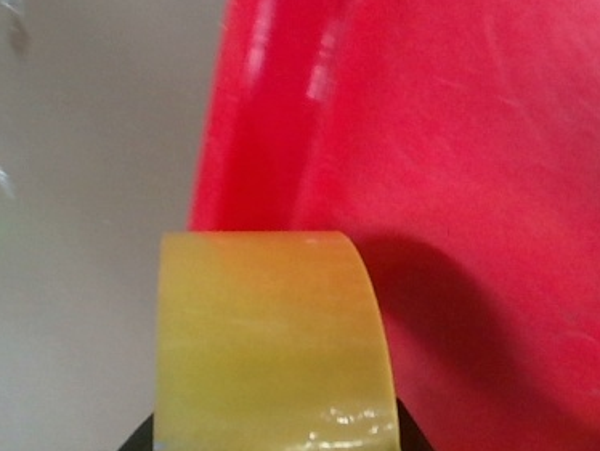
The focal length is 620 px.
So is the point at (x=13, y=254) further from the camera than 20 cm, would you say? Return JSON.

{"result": true}

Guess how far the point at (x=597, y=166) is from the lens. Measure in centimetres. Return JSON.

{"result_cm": 14.3}

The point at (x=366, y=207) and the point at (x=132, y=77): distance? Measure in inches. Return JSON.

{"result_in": 6.2}

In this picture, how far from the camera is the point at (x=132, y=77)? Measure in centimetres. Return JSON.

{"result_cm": 29.9}

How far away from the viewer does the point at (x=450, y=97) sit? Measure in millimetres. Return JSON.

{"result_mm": 170}

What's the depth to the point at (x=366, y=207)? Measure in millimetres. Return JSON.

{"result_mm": 201}

